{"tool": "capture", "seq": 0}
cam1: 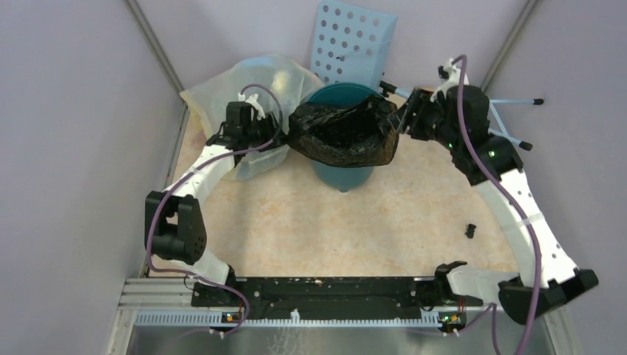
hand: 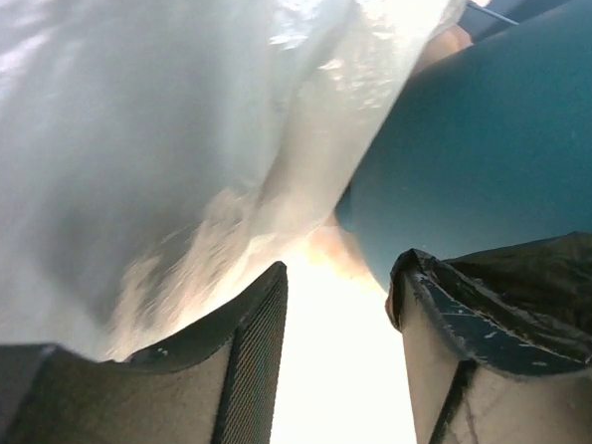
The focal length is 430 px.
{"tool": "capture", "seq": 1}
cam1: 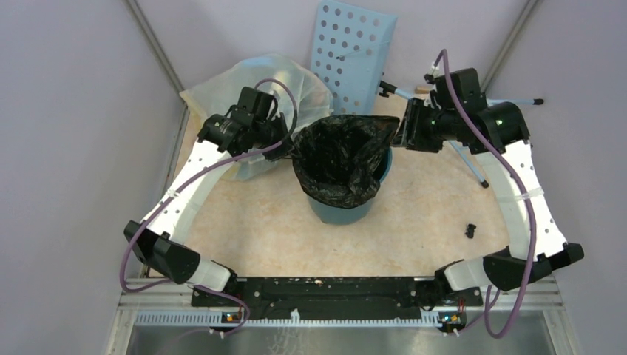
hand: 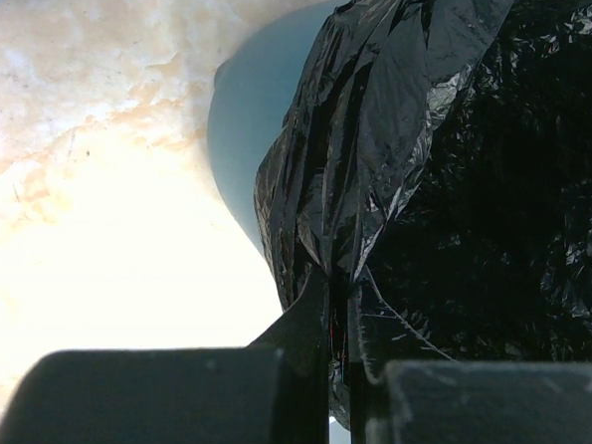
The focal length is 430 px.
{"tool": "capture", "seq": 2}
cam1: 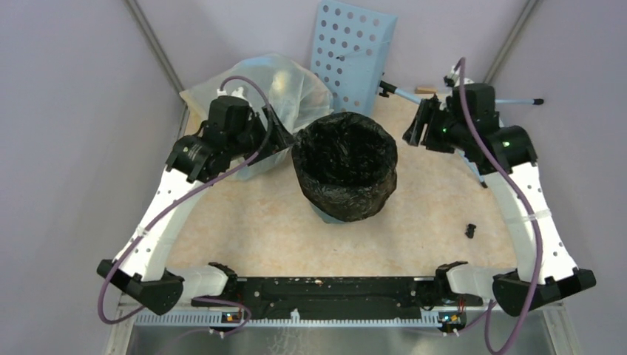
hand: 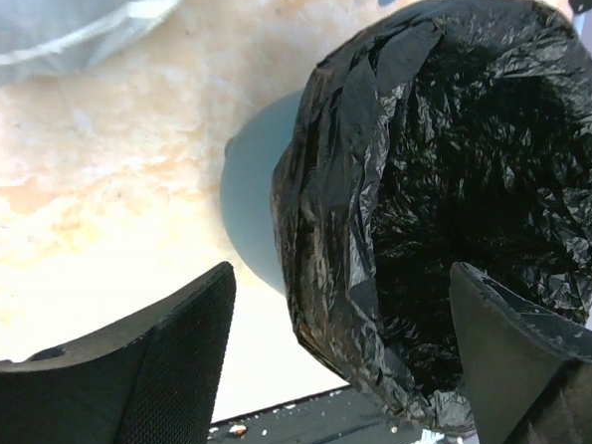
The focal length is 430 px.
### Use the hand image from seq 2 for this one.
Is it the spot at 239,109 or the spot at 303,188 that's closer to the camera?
spot at 303,188

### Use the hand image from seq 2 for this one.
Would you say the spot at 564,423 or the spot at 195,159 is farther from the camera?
spot at 195,159

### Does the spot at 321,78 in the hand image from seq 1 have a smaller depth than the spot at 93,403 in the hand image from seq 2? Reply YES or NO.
NO

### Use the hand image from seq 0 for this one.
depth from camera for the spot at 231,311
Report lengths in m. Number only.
0.102

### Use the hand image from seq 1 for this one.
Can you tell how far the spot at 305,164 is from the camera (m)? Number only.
0.136

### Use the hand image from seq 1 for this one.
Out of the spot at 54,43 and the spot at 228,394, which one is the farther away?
spot at 54,43

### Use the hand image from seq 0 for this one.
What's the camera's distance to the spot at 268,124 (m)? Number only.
0.117

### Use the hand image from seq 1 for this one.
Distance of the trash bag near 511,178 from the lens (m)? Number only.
0.247

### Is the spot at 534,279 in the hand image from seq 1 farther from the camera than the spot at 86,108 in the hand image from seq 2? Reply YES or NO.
NO

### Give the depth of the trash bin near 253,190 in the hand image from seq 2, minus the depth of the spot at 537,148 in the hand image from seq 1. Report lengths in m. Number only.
0.229

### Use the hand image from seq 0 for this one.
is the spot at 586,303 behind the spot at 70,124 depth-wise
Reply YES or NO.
YES

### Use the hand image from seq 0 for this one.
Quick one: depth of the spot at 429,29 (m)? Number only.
0.124

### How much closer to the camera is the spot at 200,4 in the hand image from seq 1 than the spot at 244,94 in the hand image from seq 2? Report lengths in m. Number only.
0.110

